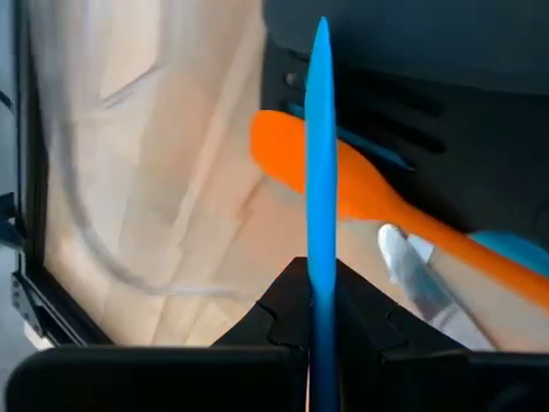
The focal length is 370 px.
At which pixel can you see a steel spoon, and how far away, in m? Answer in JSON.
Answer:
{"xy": [413, 275], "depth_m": 0.176}

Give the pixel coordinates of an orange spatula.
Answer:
(367, 199)

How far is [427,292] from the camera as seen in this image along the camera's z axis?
17.5 cm

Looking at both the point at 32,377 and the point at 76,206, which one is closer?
the point at 32,377

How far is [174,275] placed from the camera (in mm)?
282

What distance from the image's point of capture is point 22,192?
34.1 cm

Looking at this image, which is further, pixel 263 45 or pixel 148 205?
pixel 148 205

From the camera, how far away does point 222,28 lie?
18.8 cm

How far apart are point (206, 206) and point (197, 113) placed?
2.29 inches

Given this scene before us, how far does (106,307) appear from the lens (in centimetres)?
36.0

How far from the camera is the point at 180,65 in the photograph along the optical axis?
8.30 inches

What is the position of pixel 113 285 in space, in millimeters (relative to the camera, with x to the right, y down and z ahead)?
(-147, 73, 338)

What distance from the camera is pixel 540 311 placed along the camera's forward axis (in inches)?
5.94

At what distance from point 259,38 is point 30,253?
1.131 ft

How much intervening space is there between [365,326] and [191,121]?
0.598 ft

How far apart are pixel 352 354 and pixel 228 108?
161mm

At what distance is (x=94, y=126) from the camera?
0.273 metres

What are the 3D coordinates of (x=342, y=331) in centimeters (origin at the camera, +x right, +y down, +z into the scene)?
(1.4, 2.6, 7.7)

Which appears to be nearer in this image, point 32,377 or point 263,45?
point 32,377

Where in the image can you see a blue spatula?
(320, 172)
